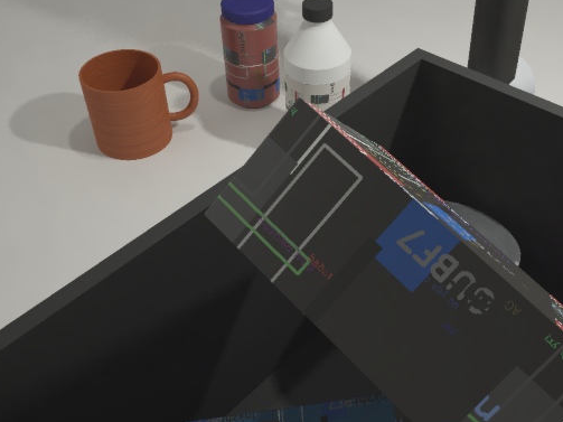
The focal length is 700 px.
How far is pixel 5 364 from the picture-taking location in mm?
345

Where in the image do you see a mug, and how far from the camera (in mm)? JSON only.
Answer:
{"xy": [131, 111], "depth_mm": 755}

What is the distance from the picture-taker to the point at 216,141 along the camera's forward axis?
81.8 centimetres

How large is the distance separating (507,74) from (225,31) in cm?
31.8

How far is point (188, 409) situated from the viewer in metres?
0.501

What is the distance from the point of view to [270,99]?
85.6cm

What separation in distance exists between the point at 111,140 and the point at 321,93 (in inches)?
9.56

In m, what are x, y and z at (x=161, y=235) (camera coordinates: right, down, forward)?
(-0.067, 0.014, 0.393)

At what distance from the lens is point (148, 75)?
0.814 m

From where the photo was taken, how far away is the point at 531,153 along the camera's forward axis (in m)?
0.495

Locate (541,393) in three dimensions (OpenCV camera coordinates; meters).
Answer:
(0.094, 0.066, 0.249)

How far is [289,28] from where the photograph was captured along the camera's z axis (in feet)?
3.305

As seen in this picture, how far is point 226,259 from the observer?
1.472ft
